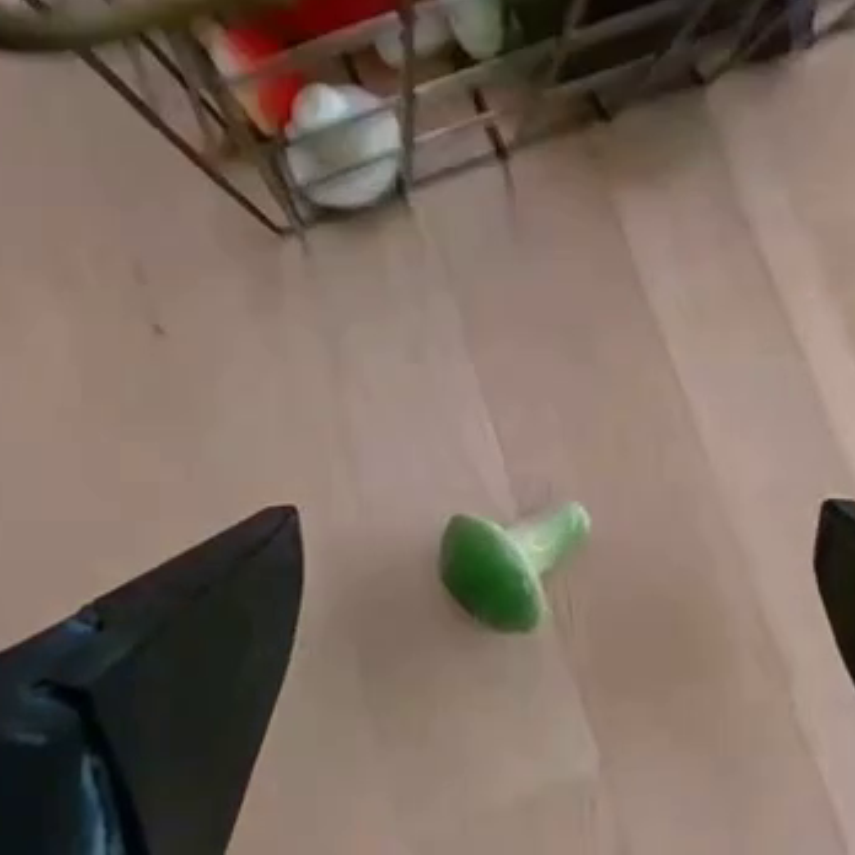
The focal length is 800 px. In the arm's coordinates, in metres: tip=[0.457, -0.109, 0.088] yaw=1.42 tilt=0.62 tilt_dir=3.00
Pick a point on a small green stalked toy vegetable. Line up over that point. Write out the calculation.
Small green stalked toy vegetable: at (507, 563)
Where the gripper would land: (524, 577)
Offset right in the image ≈ -0.003 m
Offset up in the image ≈ 0.003 m
Image right, in the arm's axes = (cos(yaw), sin(yaw)) = (cos(1.42), sin(1.42)) = (0.150, 0.989)
Image up, in the arm's axes = (-sin(yaw), cos(yaw)) = (-0.989, 0.150)
Move = offset right × image right + offset up × image up = -0.003 × (0.150, 0.989) + 0.003 × (-0.989, 0.150) = (-0.003, -0.003) m
Goal = tip + move = (0.457, -0.109) + (-0.003, -0.003) = (0.454, -0.112) m
Length of the move = √((-0.003)² + (-0.003)²) = 0.004 m
Lined up already (within 0.02 m)? 0.004 < 0.02, so yes
